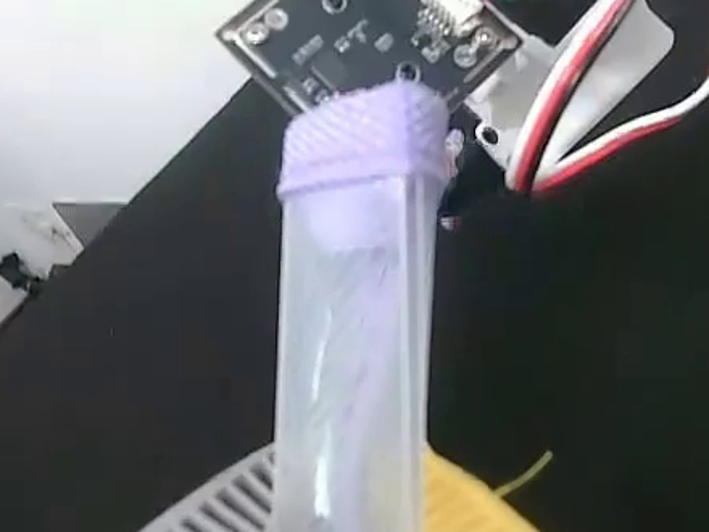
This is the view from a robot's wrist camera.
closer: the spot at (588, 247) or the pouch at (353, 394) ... The pouch at (353, 394)
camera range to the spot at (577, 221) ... 40.6 cm
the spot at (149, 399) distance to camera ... 44.2 cm
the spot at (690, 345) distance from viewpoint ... 32.6 cm
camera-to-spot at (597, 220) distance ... 40.2 cm
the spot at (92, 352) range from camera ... 49.5 cm
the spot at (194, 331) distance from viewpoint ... 47.1 cm
